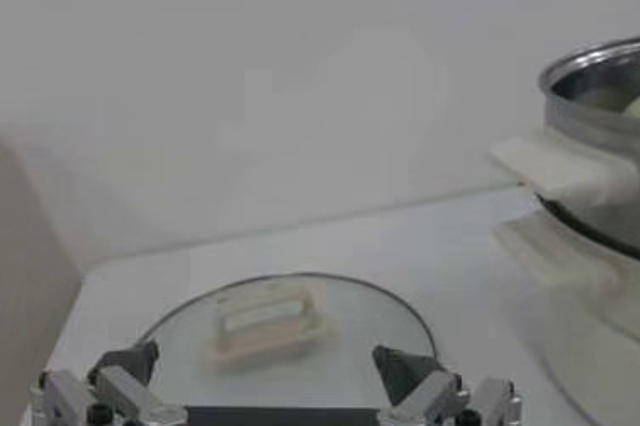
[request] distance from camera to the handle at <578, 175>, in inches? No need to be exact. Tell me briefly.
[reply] The handle at <578, 175> is at a depth of 11 in.
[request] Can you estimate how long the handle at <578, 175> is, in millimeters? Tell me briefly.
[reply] The true length of the handle at <578, 175>, not its pixel size, is 82 mm.
